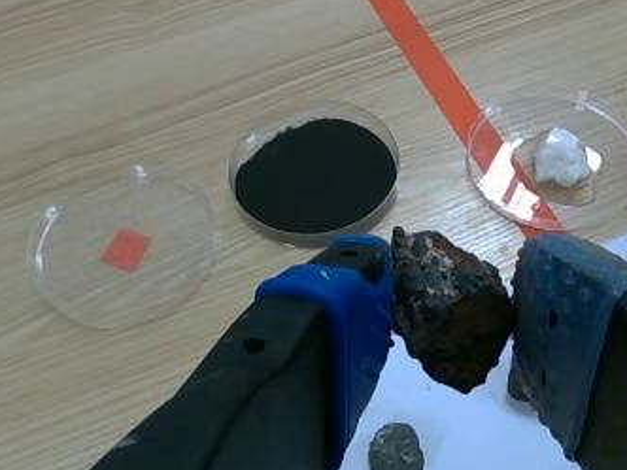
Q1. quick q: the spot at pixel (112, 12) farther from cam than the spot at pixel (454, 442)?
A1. yes

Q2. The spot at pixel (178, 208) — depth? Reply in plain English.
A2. About 15.4 inches from the camera.

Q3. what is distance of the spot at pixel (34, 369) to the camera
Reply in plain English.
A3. 13.8 inches or so.

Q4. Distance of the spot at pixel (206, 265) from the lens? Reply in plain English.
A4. 14.6 inches, roughly.

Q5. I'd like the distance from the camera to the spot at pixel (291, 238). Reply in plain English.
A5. Maybe 14.6 inches.

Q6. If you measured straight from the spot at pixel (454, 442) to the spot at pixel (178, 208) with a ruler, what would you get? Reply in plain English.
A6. Close to 7.3 inches.

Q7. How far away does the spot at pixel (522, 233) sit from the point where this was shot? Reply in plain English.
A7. About 14.3 inches from the camera.

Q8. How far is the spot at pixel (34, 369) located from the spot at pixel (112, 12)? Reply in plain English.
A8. About 9.5 inches.

